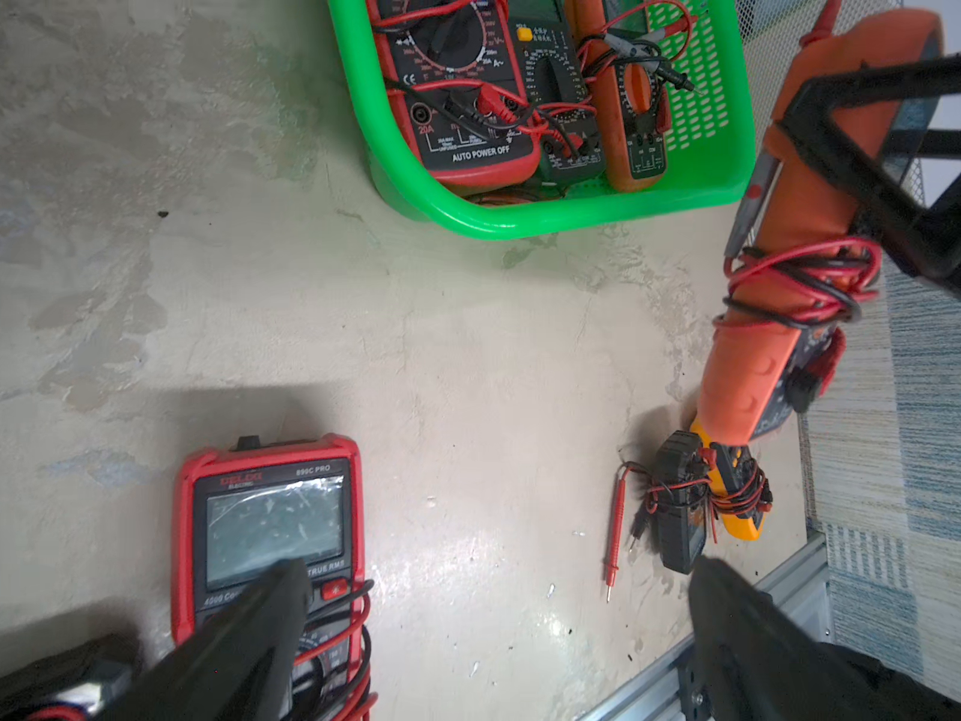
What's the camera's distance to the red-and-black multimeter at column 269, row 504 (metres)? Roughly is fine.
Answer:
0.19 m
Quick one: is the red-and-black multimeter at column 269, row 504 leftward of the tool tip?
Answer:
Yep
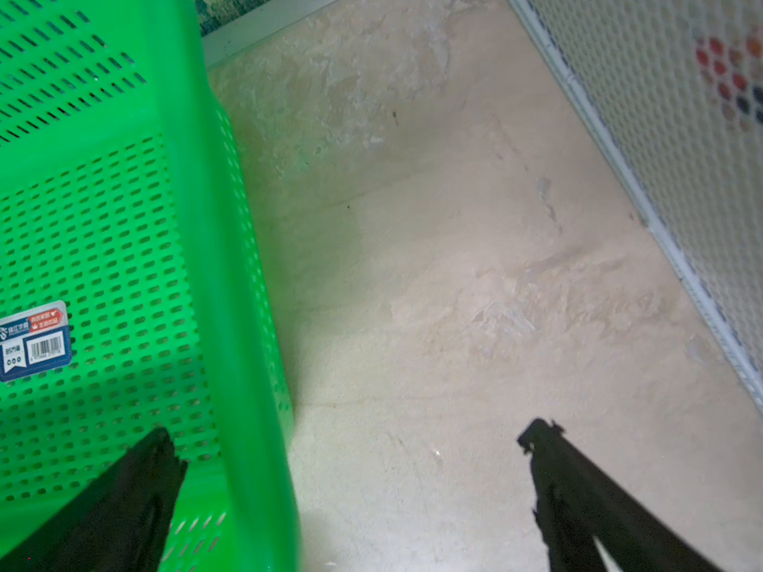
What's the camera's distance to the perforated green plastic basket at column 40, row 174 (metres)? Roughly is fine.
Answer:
0.23 m
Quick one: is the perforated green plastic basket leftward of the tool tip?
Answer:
Yep
